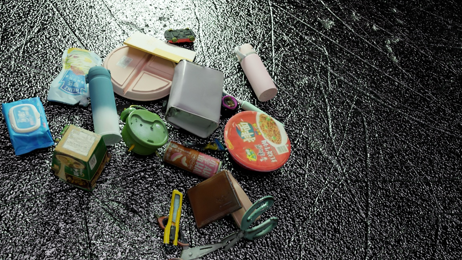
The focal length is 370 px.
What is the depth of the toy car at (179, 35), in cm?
120.8
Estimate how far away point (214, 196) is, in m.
0.874
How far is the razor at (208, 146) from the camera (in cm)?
98.2
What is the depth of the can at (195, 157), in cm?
95.3
